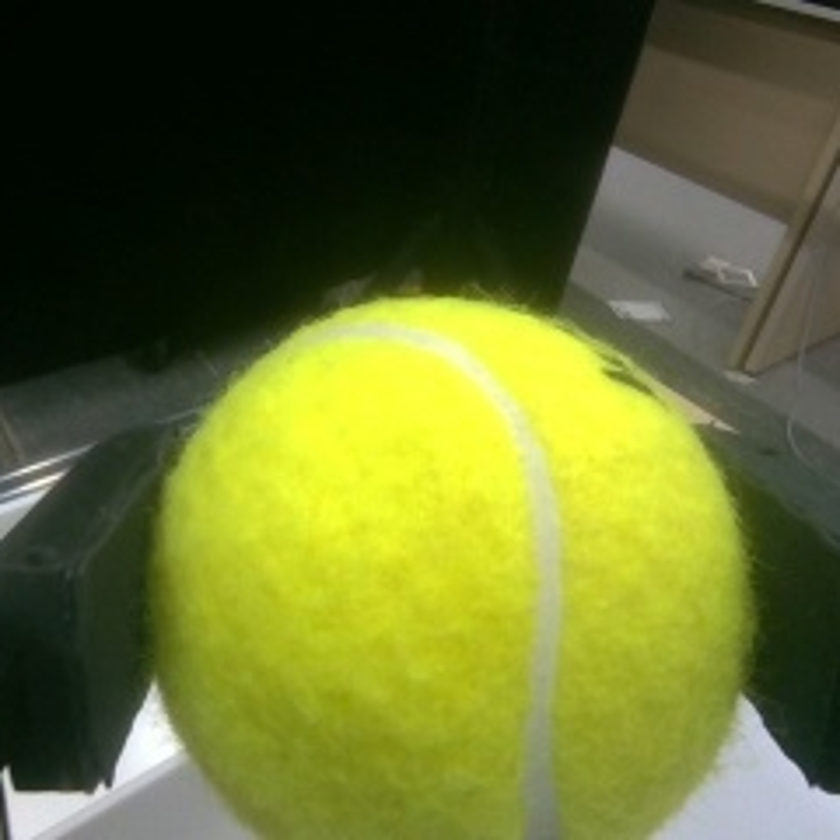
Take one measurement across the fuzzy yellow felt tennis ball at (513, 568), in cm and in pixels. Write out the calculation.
True span ≈ 6.1 cm
Endpoints: (155, 568), (743, 568)
Span in the image = 743 - 155 = 588 px
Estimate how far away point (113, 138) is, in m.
1.125
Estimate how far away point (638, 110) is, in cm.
170.5
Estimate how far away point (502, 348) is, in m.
0.078
